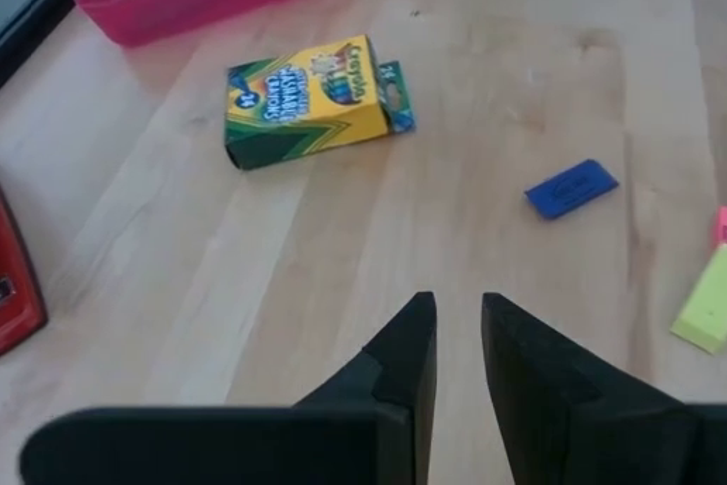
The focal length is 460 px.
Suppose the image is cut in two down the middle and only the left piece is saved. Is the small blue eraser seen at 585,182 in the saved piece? no
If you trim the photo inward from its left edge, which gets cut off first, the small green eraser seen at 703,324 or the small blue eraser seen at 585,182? the small blue eraser
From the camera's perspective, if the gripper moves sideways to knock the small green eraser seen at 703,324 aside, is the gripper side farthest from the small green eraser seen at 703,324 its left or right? left
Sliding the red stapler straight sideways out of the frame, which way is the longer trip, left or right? right
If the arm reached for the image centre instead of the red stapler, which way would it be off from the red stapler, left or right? right
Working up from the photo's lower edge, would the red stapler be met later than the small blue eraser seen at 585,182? no
